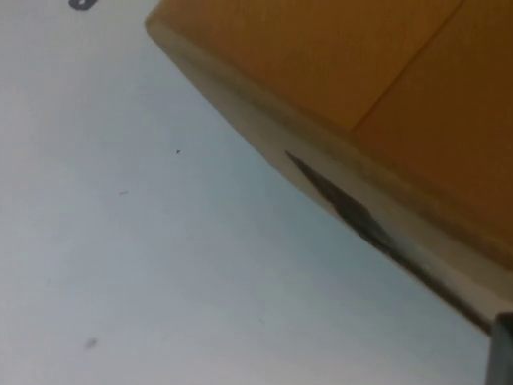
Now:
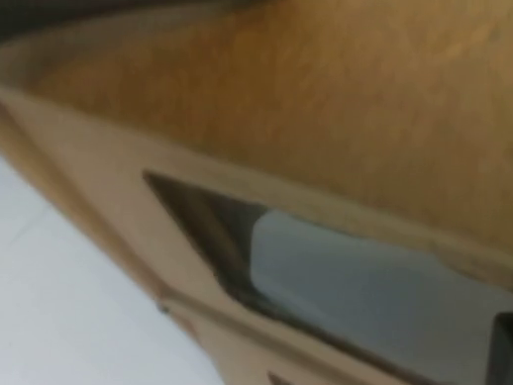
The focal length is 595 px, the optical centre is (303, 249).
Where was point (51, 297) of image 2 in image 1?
out of view
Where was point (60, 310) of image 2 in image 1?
out of view
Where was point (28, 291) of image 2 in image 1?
out of view
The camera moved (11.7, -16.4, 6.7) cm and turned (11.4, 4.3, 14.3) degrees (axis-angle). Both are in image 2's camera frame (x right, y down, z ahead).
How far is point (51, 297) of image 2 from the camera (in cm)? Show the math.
Match in image 1: out of view, so can't triangulate
Depth ≈ 50.5 cm
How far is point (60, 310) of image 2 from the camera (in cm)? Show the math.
Match in image 1: out of view, so can't triangulate
Depth ≈ 49.4 cm
